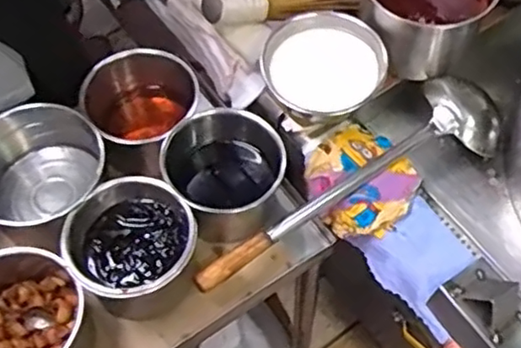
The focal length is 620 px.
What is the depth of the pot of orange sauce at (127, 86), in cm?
89.4
